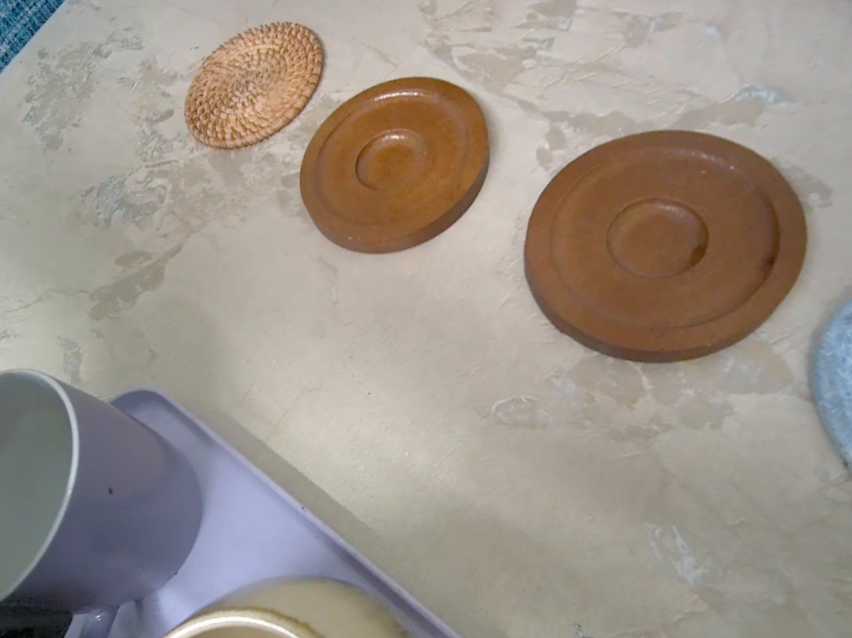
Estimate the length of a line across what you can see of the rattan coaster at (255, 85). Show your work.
Actual span ≈ 10.9 cm
Edge pixels: (190, 131), (320, 38)
Apparent span = √((320 - 190)² + (131 - 38)²) = 160 px
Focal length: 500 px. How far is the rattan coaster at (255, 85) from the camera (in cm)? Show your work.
Depth = focal length × actual span / apparent span = 500 × 10.9 / 160 = 34.1 cm
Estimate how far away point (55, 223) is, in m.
0.374
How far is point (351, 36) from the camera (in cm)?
34.5
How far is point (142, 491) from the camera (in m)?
0.207
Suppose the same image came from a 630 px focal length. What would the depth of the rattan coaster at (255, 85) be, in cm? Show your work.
Depth = focal length × actual span / apparent span = 630 × 10.9 / 160 = 42.9 cm
